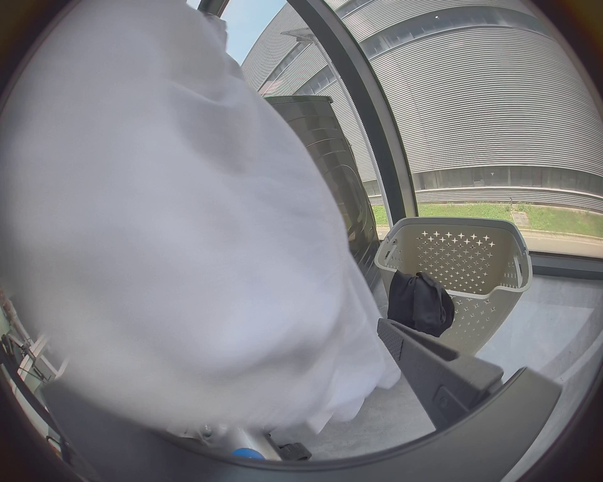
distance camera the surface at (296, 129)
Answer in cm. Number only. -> 38.9
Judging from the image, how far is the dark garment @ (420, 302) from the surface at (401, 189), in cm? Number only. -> 43.9
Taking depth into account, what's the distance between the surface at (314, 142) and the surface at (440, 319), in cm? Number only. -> 53.6
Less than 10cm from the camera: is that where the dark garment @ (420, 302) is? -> No
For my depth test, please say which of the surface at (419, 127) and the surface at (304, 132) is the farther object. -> surface at (419, 127)
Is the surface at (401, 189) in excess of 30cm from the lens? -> Yes
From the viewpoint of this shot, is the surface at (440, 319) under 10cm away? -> No
